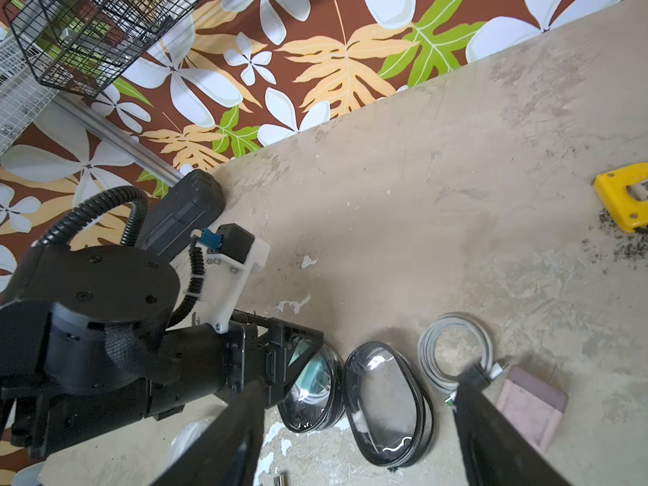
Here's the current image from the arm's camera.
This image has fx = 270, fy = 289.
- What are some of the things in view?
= Robot arm, coiled grey cable, clear-topped black cases, pinkish block, yellow tool, wire basket
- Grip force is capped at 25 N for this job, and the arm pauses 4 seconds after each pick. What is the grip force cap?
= 25 N
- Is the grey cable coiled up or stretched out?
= Coiled up
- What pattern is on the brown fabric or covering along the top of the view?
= It has large white flowers with tan and green leaves.
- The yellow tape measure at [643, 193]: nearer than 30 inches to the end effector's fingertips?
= yes
